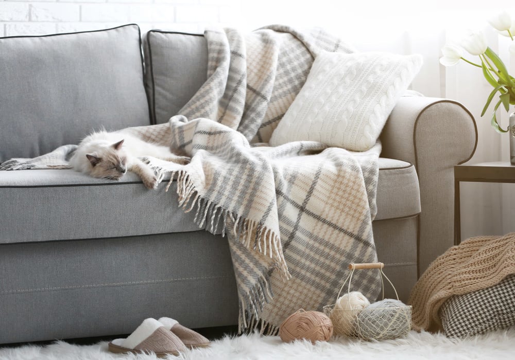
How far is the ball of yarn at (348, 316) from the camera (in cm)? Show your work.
Edge pixels: (359, 291), (335, 334)
Actual size parallel to the image plane ≈ 13.2 cm
Apparent size = √((359 − 335)² + (334 − 291)²) = 49 px
Focal length ≈ 1230 px
Depth = focal length × actual size ÷ apparent size = 1230 × 13.2 ÷ 49 = 331.3 cm
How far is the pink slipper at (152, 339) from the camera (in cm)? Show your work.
Edge pixels: (108, 343), (186, 349)
Actual size parallel to the image plane ≈ 20.5 cm
Apparent size = √((186 − 108)² + (349 − 343)²) = 78 px
Depth = focal length × actual size ÷ apparent size = 1230 × 20.5 ÷ 78 = 323.3 cm
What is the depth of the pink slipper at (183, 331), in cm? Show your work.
Edge pixels: (158, 319), (205, 347)
Actual size parallel to the image plane ≈ 14.6 cm
Apparent size = √((205 − 158)² + (347 − 319)²) = 55 px
Depth = focal length × actual size ÷ apparent size = 1230 × 14.6 ÷ 55 = 326.5 cm
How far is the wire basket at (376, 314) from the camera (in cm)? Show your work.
Edge pixels: (323, 307), (411, 307)
Actual size parallel to the image plane ≈ 23.6 cm
Apparent size = 411 − 323 = 88 px
Depth = focal length × actual size ÷ apparent size = 1230 × 23.6 ÷ 88 = 329.9 cm
